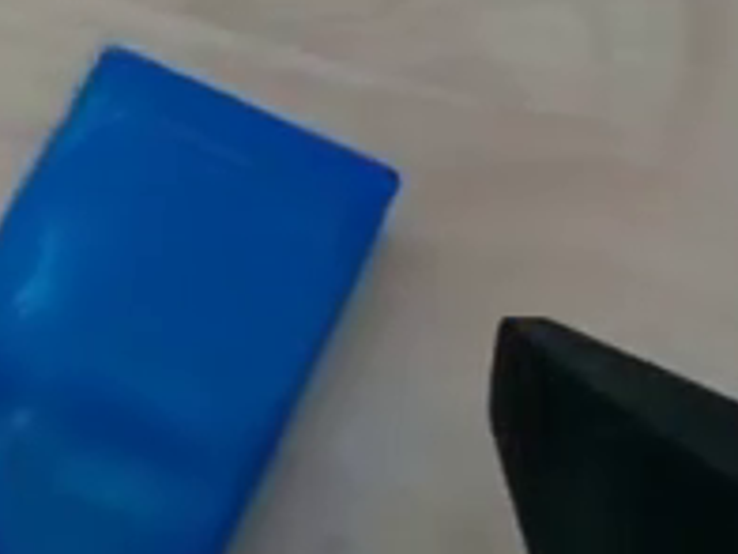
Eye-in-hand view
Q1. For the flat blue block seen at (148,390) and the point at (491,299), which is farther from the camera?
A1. That would be the point at (491,299).

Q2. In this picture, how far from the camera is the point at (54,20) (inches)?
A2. Estimated at 5.8 in.

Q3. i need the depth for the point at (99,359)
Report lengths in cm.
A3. About 11.4 cm.

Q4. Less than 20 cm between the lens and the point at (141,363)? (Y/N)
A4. Y.

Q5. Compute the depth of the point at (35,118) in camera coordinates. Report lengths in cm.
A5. Approximately 14.4 cm.

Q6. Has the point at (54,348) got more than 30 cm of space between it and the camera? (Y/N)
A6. N.

